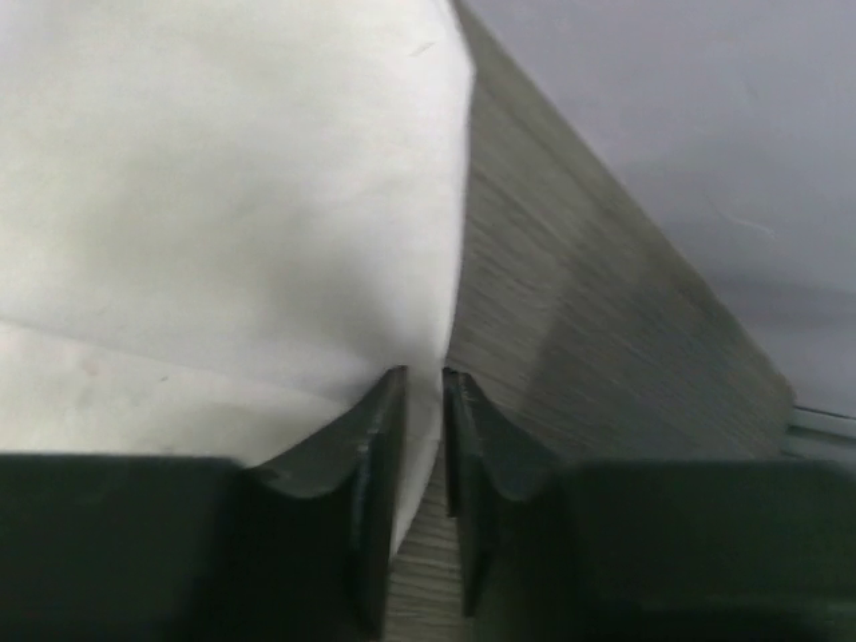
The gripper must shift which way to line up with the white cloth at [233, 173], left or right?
Pretty sure it's left.

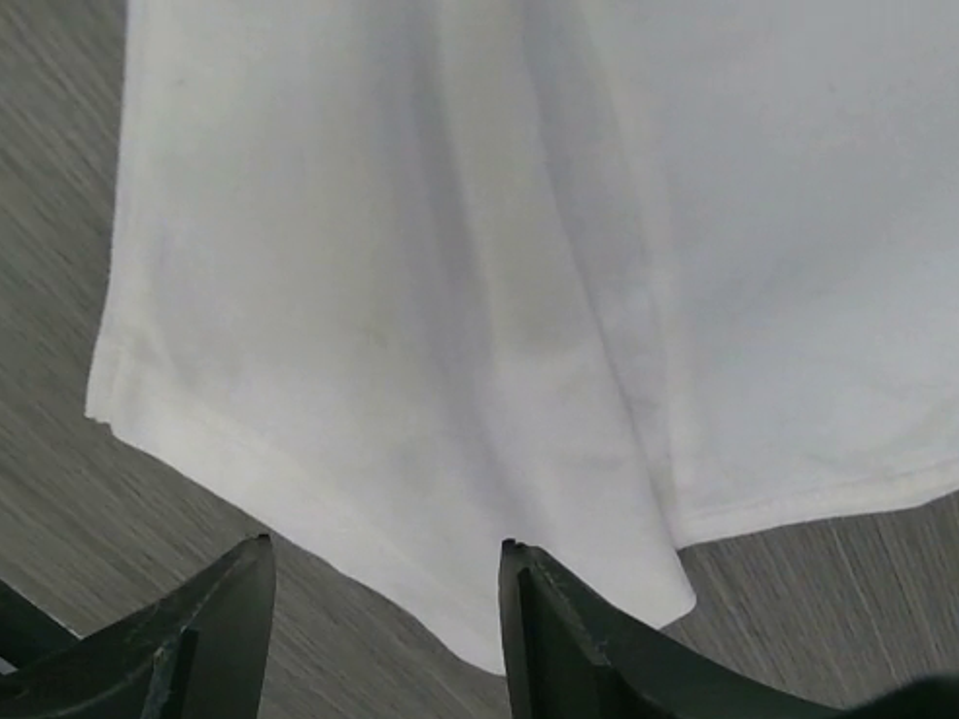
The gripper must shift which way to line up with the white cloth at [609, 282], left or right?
Pretty sure it's right.

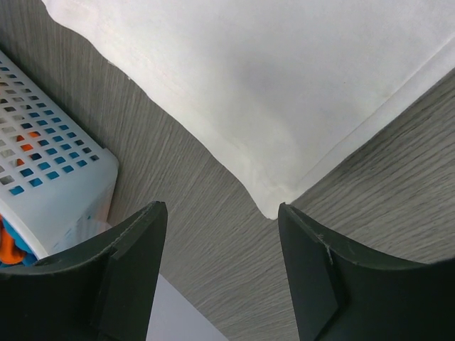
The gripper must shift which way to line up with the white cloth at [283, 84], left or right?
Pretty sure it's right.

